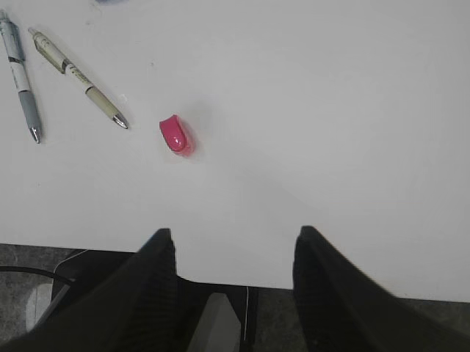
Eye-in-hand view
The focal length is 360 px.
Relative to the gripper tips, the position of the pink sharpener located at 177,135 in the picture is higher.
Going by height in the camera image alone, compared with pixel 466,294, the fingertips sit higher.
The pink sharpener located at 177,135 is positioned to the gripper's left.
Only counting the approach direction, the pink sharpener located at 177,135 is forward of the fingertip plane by 0.213 m.
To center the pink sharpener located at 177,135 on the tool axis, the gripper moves 0.047 m to the left and 0.041 m down.
